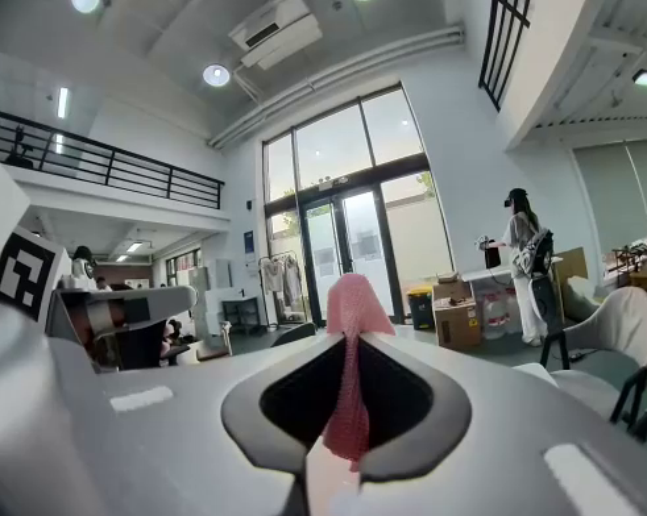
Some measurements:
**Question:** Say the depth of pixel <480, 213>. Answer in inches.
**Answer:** roughly 82.1 in

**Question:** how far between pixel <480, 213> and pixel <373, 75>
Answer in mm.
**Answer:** roughly 3069 mm

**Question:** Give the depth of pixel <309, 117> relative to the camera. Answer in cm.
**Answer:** roughly 365.2 cm

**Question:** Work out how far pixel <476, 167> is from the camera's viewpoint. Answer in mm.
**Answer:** roughly 2059 mm

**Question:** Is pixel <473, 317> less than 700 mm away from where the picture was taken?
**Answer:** no

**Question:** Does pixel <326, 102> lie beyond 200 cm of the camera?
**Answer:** yes

